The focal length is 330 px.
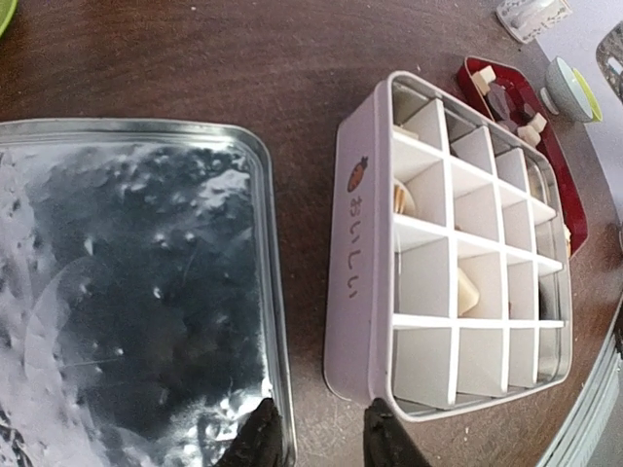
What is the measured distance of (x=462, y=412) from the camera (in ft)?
0.432

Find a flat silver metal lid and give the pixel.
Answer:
(127,292)

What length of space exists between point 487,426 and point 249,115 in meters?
0.285

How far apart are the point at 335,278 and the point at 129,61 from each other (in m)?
0.179

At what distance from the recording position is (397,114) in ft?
0.646

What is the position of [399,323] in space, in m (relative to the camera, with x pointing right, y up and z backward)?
(0.034, -0.034, -0.133)

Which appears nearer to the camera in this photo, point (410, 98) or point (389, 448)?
point (389, 448)

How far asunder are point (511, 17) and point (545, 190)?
0.392 m

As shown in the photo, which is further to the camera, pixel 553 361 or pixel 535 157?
pixel 535 157

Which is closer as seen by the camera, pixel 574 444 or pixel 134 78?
pixel 134 78

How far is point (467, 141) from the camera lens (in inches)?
8.33

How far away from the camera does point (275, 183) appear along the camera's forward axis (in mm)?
179

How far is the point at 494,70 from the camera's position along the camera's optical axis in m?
0.319

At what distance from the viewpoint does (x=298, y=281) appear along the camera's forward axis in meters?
0.173

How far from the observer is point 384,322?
5.00 inches

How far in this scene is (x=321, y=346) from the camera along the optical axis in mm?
170

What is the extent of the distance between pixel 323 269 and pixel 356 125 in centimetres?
8.6

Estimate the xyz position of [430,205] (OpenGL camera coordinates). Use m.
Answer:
(0.062, 0.021, -0.175)
